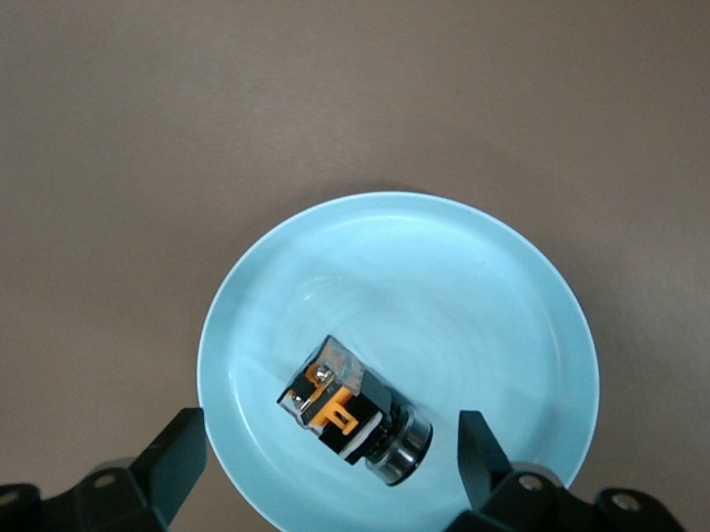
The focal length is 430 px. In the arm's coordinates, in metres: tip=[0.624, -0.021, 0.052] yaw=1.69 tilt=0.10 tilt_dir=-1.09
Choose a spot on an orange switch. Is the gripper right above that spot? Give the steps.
Orange switch: at (353, 415)
Spot straight below the gripper: (339, 408)
Error right in the image ≈ 0.006 m
Error up in the image ≈ -0.003 m
Image right, in the arm's axes = (cos(yaw), sin(yaw)) = (cos(1.69), sin(1.69)) = (-0.119, 0.993)
Image up, in the arm's axes = (-sin(yaw), cos(yaw)) = (-0.993, -0.119)
Move = error right · image right + error up · image up = 0.006 · (-0.119, 0.993) + (-0.003) · (-0.993, -0.119) = (0.002, 0.006) m
Goal = tip + move = (0.624, -0.021) + (0.002, 0.006) = (0.626, -0.015) m
Length of the move = √(0.002² + 0.006²) = 0.006 m
Lined up (within 0.02 m)? 0.006 < 0.02, so yes
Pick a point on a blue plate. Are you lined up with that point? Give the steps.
Blue plate: at (466, 288)
Spot straight below the gripper: (339, 408)
Error right in the image ≈ 0.058 m
Error up in the image ≈ 0.047 m
Image right, in the arm's axes = (cos(yaw), sin(yaw)) = (cos(1.69), sin(1.69)) = (-0.119, 0.993)
Image up, in the arm's axes = (-sin(yaw), cos(yaw)) = (-0.993, -0.119)
Move = error right · image right + error up · image up = 0.058 · (-0.119, 0.993) + 0.047 · (-0.993, -0.119) = (-0.054, 0.052) m
Goal = tip + move = (0.624, -0.021) + (-0.054, 0.052) = (0.570, 0.031) m
Length of the move = √((-0.054)² + 0.052²) = 0.075 m
Lined up (within 0.02 m)? 0.075 ≥ 0.02, so no
